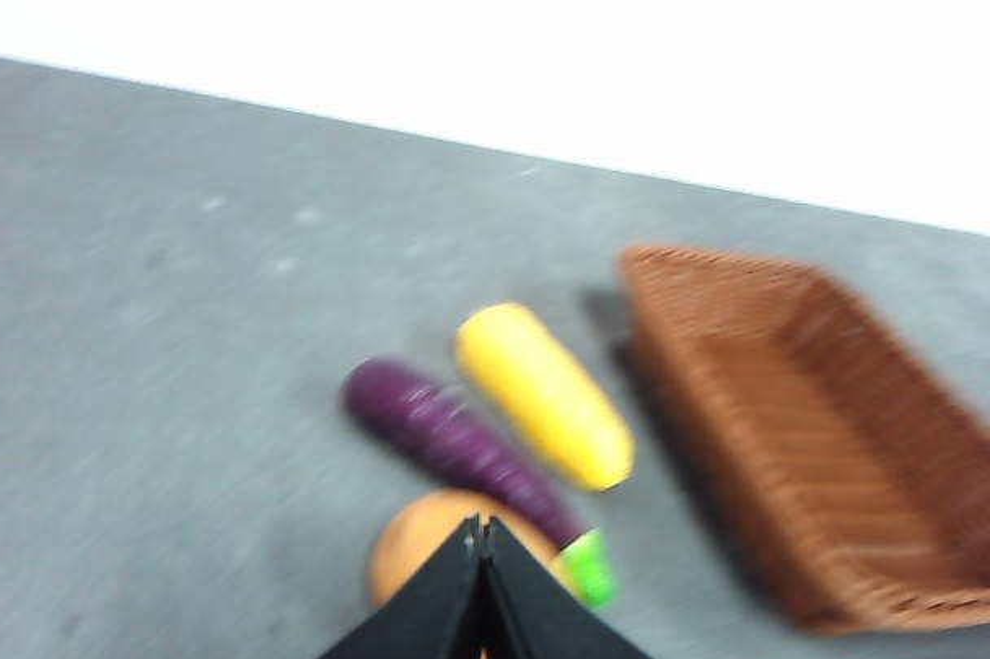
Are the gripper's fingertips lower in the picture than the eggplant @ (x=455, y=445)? yes
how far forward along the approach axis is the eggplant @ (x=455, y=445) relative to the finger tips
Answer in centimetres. 20.4 cm
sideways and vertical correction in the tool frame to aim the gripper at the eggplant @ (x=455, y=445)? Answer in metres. left by 0.013 m, down by 0.075 m
